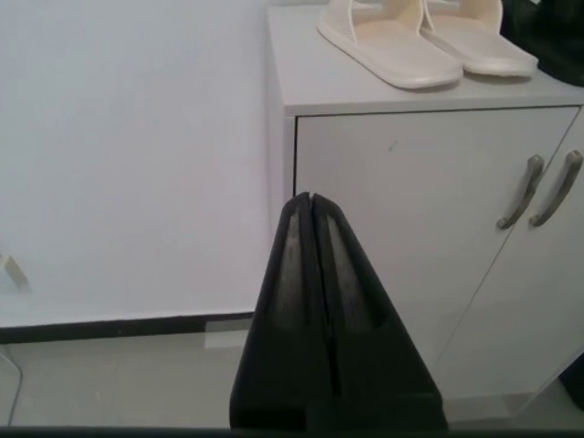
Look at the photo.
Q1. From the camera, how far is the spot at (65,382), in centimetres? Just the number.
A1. 80.3

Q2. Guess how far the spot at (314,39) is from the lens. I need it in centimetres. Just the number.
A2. 38.7

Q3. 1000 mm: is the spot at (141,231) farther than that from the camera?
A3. no

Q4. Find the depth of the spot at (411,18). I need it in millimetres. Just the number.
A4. 367

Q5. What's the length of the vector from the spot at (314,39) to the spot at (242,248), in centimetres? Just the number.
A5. 44.0

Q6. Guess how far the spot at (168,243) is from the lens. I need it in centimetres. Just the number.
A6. 71.5

